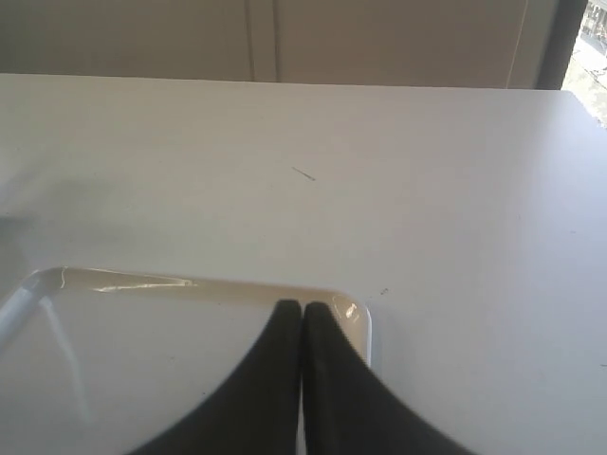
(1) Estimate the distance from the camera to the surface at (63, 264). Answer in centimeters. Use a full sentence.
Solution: The surface at (63, 264) sits 38.8 cm from the camera.
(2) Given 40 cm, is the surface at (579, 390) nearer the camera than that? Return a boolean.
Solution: True
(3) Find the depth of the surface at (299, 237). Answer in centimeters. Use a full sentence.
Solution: Measured from the camera, the surface at (299, 237) is 40.0 cm away.
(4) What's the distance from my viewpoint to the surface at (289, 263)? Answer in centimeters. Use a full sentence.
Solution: Along the camera's viewing axis, the surface at (289, 263) is 37.3 cm out.
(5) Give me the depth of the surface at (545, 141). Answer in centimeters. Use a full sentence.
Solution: The distance between the lens and the surface at (545, 141) is 51.0 cm.
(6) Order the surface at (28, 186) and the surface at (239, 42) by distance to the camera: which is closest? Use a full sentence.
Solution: Checking the surface at (28, 186) against the surface at (239, 42), the one with less depth is the surface at (28, 186).
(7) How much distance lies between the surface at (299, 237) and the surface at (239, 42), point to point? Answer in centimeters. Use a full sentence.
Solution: The surface at (299, 237) and the surface at (239, 42) are 46.1 cm apart.
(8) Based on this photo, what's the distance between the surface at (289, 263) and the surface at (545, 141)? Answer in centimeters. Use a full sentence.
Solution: Taking depth into account, the surface at (289, 263) and the surface at (545, 141) are 32.6 cm apart.
